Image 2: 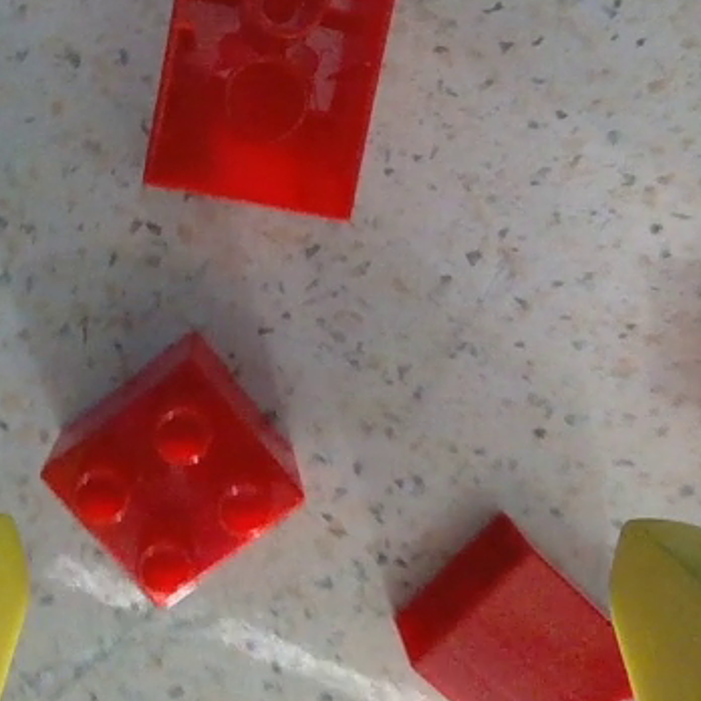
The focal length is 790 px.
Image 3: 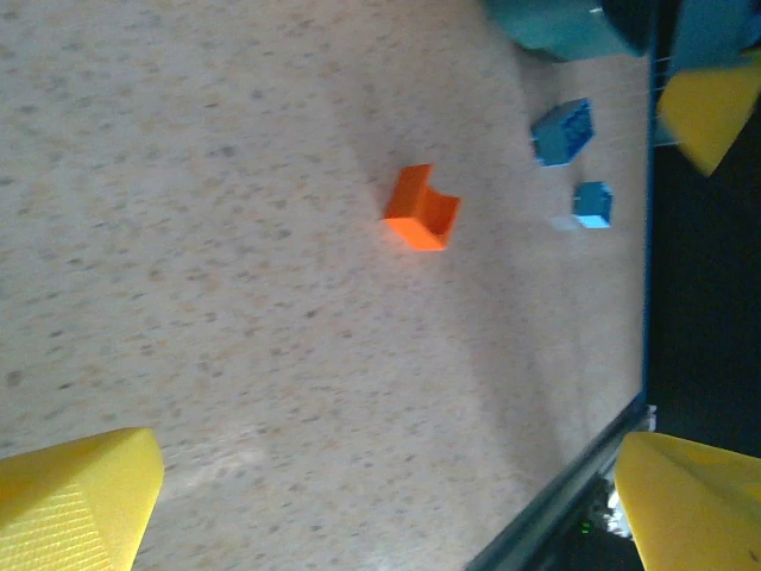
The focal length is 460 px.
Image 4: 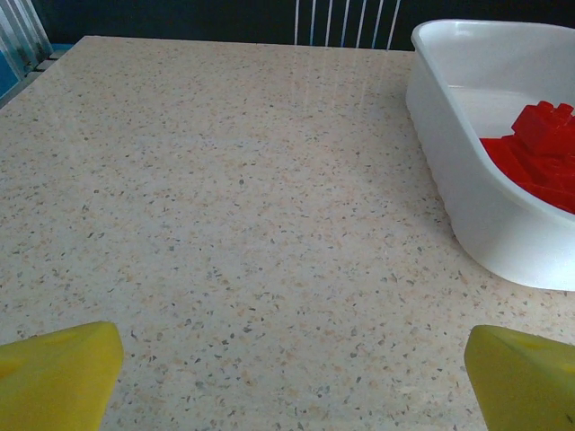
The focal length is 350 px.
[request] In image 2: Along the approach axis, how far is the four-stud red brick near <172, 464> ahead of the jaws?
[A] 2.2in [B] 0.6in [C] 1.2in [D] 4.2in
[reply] C
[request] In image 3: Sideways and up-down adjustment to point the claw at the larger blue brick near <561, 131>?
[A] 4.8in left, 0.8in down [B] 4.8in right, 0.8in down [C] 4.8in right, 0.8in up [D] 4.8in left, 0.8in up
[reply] C
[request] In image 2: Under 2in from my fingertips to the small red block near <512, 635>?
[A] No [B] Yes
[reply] A
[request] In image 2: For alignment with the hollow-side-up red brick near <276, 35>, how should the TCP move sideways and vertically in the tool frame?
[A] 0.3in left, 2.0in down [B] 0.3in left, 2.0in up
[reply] B
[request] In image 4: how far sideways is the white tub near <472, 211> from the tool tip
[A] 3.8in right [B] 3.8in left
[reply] A
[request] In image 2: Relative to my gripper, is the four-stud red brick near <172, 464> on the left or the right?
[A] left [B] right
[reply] A
